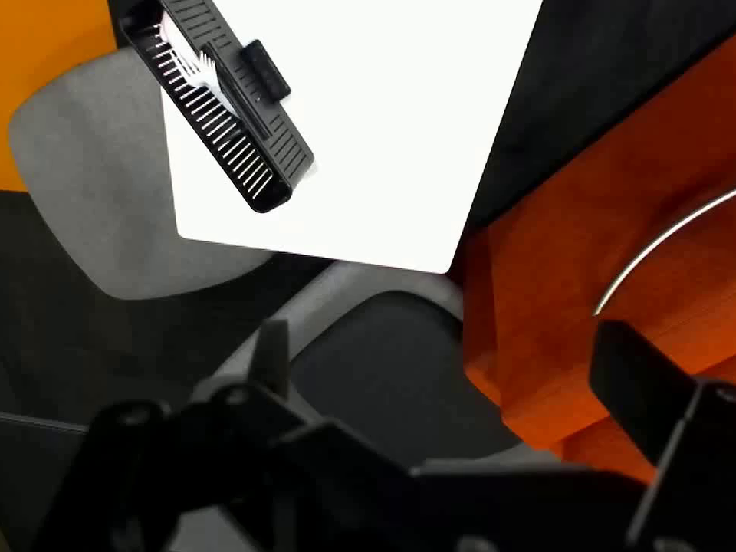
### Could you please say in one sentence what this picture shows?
A view past a dark gripper shows a white tabletop holding a black slotted tray with a white fork in it, surrounded by gray and orange furniture.

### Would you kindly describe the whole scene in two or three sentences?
A white surface with rounded corners sits near the top, with a black slotted tray holding a white fork and a dark item resting on it. Gray chair-like shapes are to the left and below, and a large orange surface with a thin, curved, pale line is on the right. Dark, blurry gripper parts fill the bottom edge.

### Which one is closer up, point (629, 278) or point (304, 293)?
Point (629, 278).

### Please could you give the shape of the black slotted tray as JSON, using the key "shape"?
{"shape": "long rectangle with rounded corners"}

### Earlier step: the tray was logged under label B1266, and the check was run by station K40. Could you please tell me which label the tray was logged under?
B1266

